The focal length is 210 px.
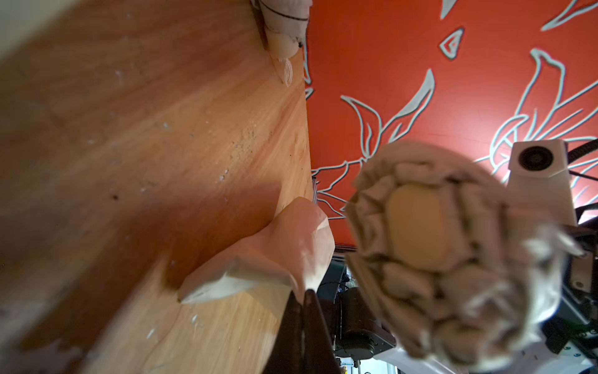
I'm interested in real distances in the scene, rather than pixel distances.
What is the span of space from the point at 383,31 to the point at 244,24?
13.00 inches

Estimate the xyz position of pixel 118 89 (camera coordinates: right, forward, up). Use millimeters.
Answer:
(-58, 66, 27)

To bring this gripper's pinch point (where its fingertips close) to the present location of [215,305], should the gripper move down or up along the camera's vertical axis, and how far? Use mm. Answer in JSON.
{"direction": "down", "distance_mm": 19}

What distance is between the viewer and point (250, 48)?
0.514ft

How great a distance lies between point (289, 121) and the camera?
0.275 m

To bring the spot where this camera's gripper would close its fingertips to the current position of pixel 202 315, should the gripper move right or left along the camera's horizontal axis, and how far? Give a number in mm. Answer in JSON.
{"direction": "left", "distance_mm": 54}

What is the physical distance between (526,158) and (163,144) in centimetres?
30.8

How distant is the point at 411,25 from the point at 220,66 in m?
0.390

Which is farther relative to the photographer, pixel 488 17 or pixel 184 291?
pixel 488 17

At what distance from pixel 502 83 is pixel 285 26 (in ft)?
1.465

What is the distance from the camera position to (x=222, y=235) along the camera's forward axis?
12.9 cm

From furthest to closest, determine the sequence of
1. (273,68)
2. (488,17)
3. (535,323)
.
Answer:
(488,17), (273,68), (535,323)

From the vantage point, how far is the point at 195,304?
0.107 metres

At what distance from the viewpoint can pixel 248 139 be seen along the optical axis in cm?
15.9

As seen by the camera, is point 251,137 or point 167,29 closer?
point 167,29

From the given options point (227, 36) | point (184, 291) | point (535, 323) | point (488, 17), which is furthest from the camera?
point (488, 17)

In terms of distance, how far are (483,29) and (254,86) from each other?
421 mm

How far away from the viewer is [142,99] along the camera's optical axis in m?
0.074

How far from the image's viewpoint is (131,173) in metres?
0.071

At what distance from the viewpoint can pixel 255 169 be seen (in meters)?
0.174

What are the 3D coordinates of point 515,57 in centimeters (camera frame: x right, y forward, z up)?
(36.8, 36.1, 20.0)

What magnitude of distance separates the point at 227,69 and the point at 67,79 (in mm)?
83

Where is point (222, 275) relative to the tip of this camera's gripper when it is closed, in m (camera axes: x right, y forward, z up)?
(-0.039, 0.006, 0.008)

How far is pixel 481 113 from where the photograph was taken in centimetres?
42.2

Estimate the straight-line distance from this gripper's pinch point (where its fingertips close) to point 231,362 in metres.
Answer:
0.101

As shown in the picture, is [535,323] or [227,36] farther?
[227,36]

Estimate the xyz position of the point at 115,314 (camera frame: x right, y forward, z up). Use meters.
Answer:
(-0.061, 0.068, -0.041)
